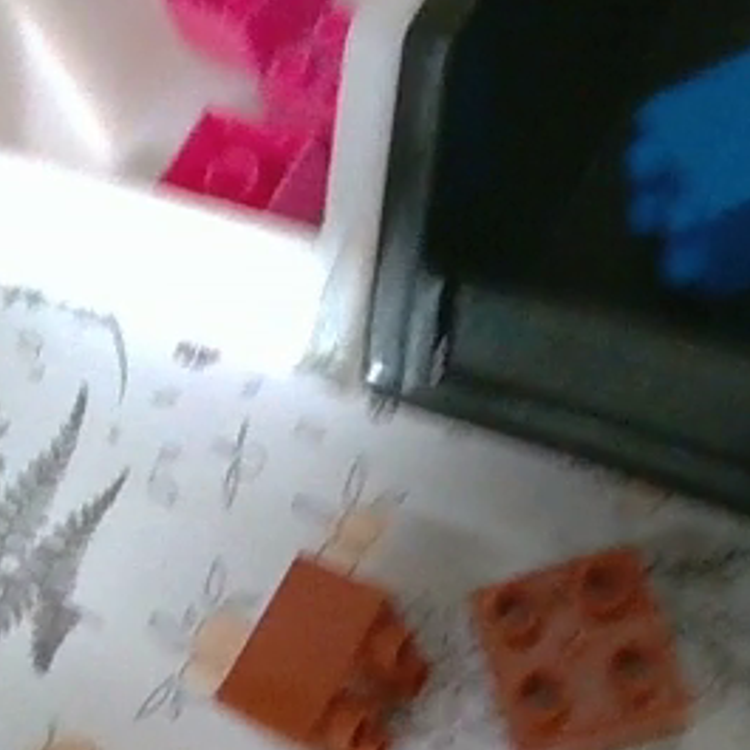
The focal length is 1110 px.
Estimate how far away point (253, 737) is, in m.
0.222
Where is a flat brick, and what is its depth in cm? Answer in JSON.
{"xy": [578, 663], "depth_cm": 19.3}
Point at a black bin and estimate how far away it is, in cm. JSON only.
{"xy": [706, 400], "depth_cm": 18.6}
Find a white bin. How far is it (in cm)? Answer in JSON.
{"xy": [83, 244], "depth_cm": 24.1}
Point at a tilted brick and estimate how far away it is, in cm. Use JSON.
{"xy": [324, 663], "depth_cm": 19.1}
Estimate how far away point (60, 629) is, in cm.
24.3
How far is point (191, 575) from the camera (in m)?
0.241
